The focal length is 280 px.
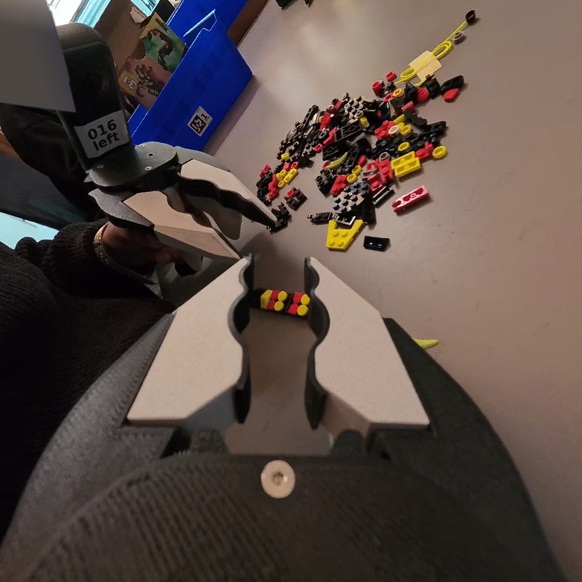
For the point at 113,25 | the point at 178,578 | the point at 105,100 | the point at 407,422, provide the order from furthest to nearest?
the point at 113,25
the point at 105,100
the point at 407,422
the point at 178,578

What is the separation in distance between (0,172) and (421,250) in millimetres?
1555

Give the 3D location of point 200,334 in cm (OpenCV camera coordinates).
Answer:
(-2.8, 1.3, 8.5)

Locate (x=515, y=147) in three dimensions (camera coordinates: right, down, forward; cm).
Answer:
(12.7, -8.2, 16.2)

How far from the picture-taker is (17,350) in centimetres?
20.9

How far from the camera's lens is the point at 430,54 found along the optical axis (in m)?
0.228

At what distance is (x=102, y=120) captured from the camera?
20.8 centimetres

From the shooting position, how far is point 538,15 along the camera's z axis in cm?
18.6

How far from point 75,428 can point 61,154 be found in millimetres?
1201

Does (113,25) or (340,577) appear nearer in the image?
(340,577)

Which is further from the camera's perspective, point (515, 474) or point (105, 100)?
point (105, 100)

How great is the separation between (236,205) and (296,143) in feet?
0.465

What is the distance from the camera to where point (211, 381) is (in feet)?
0.234

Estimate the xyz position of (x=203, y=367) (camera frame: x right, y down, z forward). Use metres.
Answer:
(-0.023, 0.020, 0.075)

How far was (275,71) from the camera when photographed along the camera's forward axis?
442mm

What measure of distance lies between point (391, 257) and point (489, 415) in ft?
0.317

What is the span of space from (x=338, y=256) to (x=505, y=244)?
98 mm

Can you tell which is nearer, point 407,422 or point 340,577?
point 340,577

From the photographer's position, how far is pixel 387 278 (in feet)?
0.590

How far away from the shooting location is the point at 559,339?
121mm

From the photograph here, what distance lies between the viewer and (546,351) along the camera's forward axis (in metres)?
0.122

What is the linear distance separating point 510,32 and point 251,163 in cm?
26.7

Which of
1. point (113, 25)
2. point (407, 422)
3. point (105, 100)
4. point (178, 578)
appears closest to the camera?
point (178, 578)
